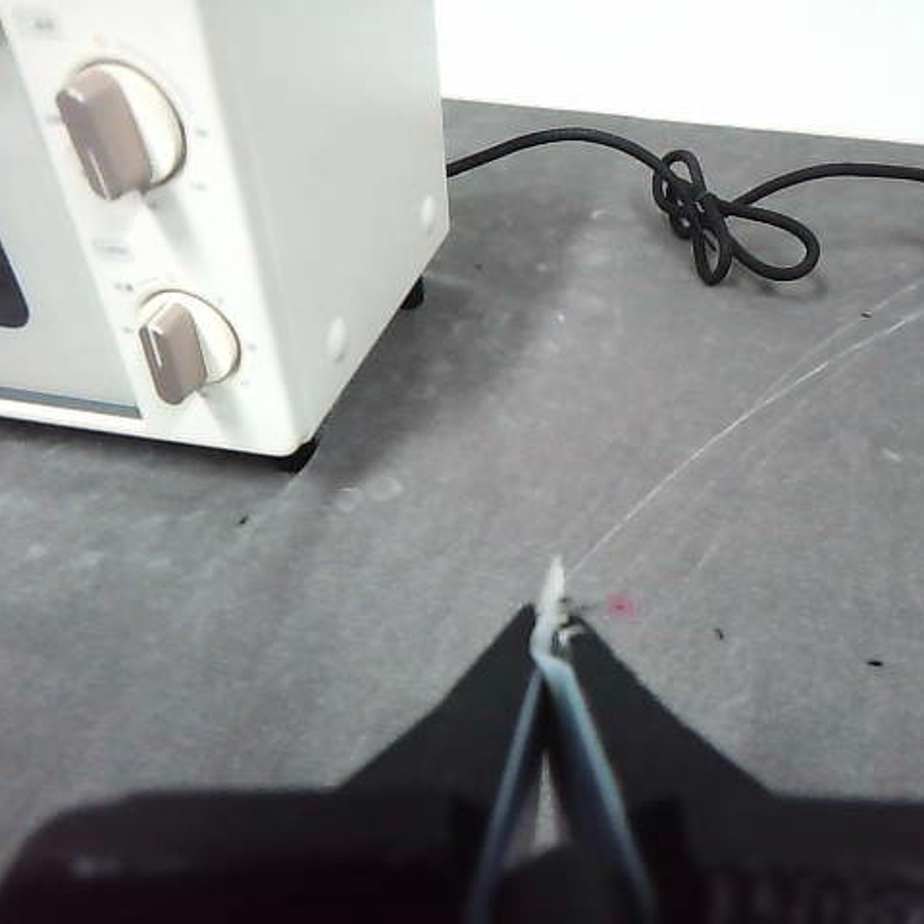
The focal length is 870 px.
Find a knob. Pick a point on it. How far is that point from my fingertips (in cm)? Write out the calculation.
Where the fingertips would meet: at (549, 626), depth: about 13.4 cm
Knob: at (122, 124), depth: about 25.0 cm
Forward = object depth - fingertip depth = 25.0 - 13.4 = 11.6 cm
Right of the fingertips: about -12.2 cm
Down from the fingertips: about -12.2 cm
Distance = sqrt(forward^2 + right^2 + down^2) = sqrt(11.6^2 + (-12.2)^2 + (-12.2)^2) = 20.8 cm
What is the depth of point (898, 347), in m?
0.455
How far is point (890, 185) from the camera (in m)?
0.614
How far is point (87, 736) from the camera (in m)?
0.269
